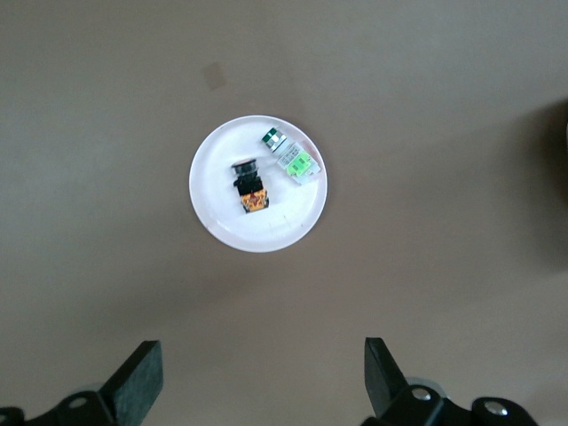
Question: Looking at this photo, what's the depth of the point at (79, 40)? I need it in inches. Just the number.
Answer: 16.6

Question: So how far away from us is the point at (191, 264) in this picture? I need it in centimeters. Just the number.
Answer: 50.0

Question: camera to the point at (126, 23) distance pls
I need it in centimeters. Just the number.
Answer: 41.8

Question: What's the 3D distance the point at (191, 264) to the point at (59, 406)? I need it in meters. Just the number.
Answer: 0.404

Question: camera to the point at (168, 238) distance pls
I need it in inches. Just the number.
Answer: 19.2

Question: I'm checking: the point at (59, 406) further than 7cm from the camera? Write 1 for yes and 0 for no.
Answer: 1

